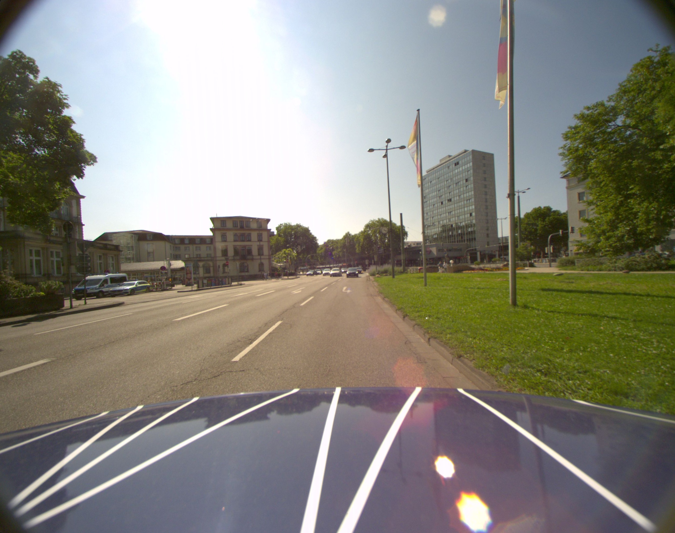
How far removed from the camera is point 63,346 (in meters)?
5.88

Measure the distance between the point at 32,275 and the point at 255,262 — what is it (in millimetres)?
39165

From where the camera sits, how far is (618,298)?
7.32 meters

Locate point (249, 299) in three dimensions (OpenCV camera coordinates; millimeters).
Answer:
(-4998, 1710, 13330)

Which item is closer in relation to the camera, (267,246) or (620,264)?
(620,264)

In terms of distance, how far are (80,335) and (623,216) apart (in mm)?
34493

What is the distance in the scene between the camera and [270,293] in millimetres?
16065

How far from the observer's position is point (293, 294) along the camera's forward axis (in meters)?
15.4

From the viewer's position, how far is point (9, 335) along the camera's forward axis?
7760 mm

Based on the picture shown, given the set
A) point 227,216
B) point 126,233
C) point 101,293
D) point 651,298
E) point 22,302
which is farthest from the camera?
point 126,233

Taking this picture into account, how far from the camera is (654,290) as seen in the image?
8423 mm

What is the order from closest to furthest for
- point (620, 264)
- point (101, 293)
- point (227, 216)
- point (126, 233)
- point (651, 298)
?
point (651, 298)
point (620, 264)
point (101, 293)
point (227, 216)
point (126, 233)

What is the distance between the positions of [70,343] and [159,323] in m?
2.20

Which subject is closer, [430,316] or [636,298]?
[430,316]

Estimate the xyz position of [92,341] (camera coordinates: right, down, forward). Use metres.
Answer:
(-6.37, 1.87, 6.13)

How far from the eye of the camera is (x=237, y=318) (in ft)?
26.7

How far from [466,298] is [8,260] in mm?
41786

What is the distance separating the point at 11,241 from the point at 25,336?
28837 mm

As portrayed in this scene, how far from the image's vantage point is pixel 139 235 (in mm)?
75941

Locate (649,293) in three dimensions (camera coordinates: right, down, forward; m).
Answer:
(10.22, 0.79, 7.81)

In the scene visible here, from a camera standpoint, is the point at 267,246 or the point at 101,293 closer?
the point at 101,293

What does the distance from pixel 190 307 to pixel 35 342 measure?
17.3 feet

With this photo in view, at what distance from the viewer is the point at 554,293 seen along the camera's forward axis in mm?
8808
